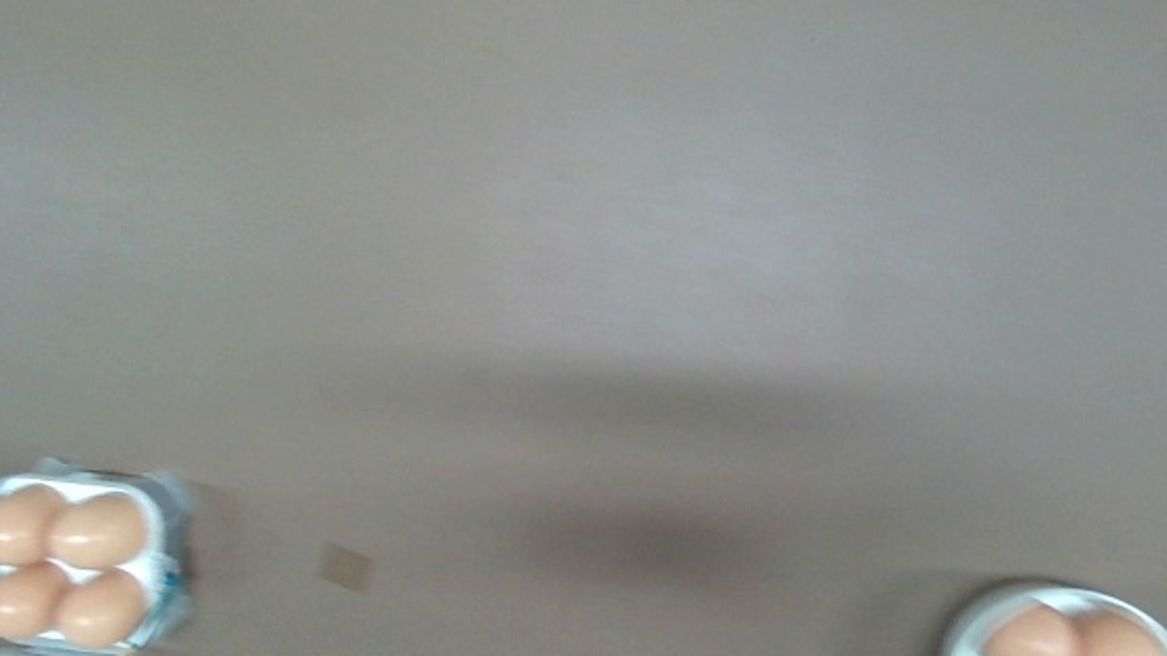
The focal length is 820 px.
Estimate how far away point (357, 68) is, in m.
0.453
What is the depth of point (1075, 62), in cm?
42.0
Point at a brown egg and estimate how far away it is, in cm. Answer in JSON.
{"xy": [11, 530], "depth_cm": 44.1}
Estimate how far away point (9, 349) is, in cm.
49.0
